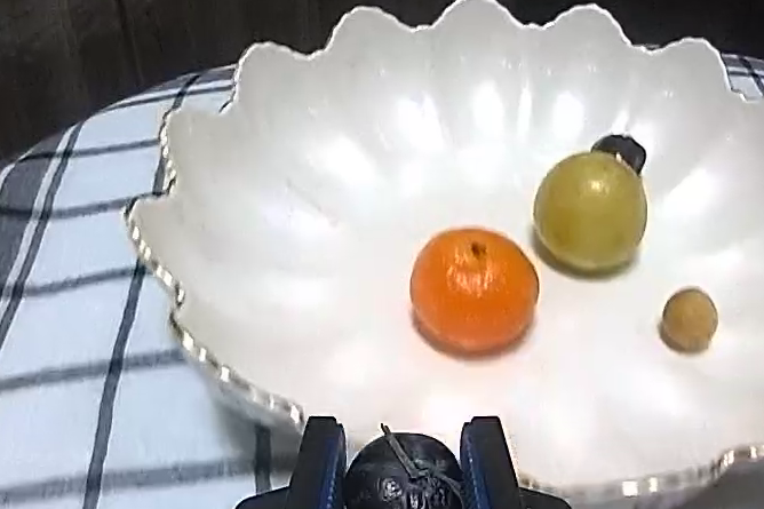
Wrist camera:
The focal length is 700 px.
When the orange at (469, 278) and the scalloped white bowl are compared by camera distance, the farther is the scalloped white bowl.
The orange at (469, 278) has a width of 46 mm.
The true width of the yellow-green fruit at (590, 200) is 47 mm.
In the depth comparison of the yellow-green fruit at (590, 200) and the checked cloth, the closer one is the checked cloth.
